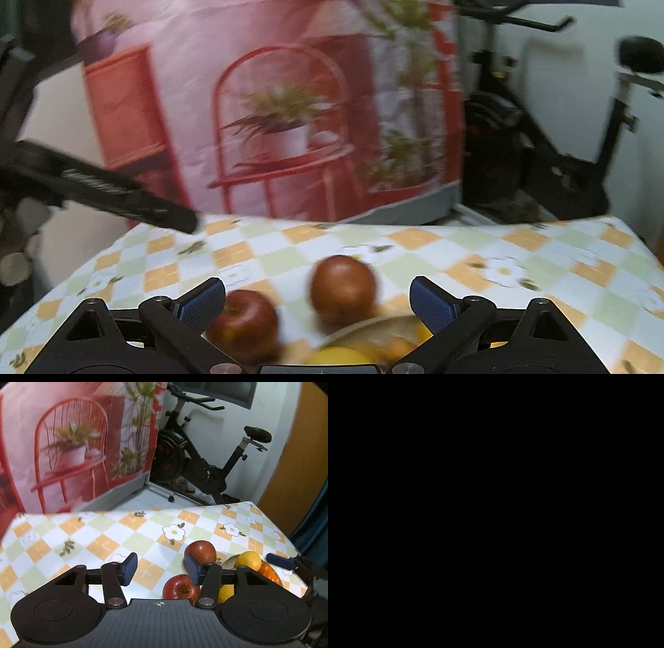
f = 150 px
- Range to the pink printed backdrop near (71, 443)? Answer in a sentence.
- Along the camera's viewing axis, the pink printed backdrop near (71, 443) is 53.8 centimetres out.
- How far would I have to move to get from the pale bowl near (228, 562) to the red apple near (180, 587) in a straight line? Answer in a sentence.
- From the pale bowl near (228, 562) to the red apple near (180, 587) it is 14.8 centimetres.
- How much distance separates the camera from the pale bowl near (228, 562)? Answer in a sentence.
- From where the picture was taken, the pale bowl near (228, 562) is about 30.0 centimetres away.
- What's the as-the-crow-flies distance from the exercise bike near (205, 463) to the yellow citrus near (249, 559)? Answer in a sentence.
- The exercise bike near (205, 463) and the yellow citrus near (249, 559) are 80.4 centimetres apart.
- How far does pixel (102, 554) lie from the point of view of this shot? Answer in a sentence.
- In camera coordinates, pixel (102, 554) has a depth of 29.2 centimetres.
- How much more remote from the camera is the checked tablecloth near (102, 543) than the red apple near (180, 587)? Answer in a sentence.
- The offset in depth of the checked tablecloth near (102, 543) relative to the red apple near (180, 587) is 10.3 centimetres.
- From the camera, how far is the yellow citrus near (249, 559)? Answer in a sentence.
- Measured from the camera, the yellow citrus near (249, 559) is 26.9 centimetres away.
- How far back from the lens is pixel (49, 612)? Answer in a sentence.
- Relative to the camera, pixel (49, 612) sits at a depth of 4.2 centimetres.
